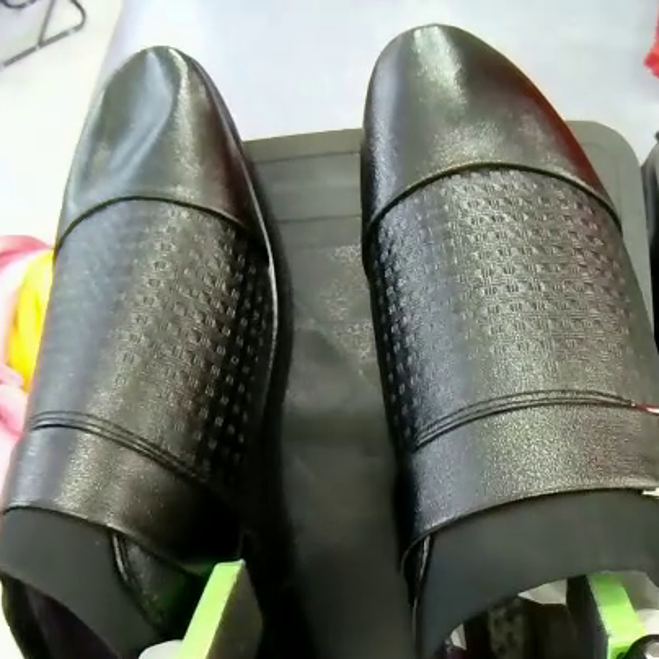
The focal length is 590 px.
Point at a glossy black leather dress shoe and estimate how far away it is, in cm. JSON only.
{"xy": [522, 374], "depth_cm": 13.0}
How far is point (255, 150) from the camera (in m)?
0.210
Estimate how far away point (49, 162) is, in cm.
151.5
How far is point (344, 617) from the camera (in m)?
0.214
